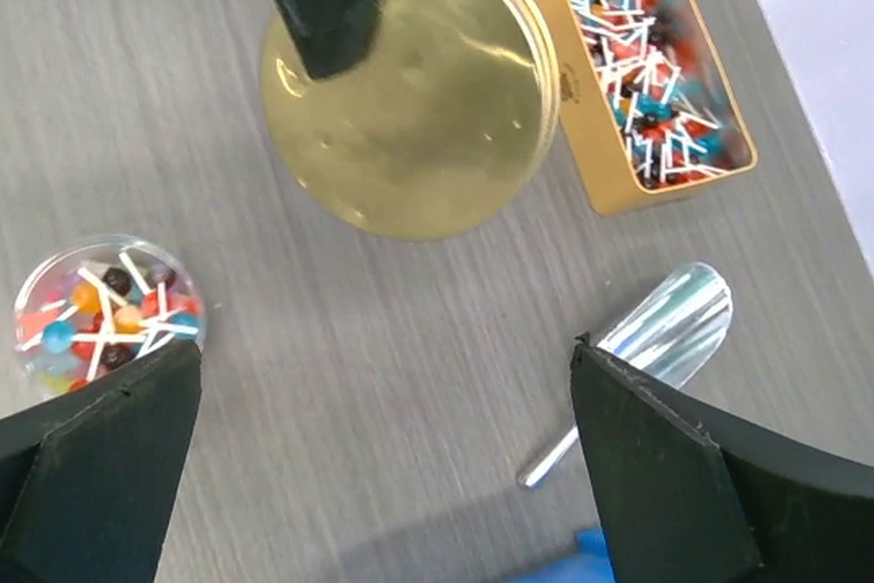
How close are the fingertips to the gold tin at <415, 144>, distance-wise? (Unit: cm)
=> 6.4 centimetres
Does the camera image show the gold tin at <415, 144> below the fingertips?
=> no
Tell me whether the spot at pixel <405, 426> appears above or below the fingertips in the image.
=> below
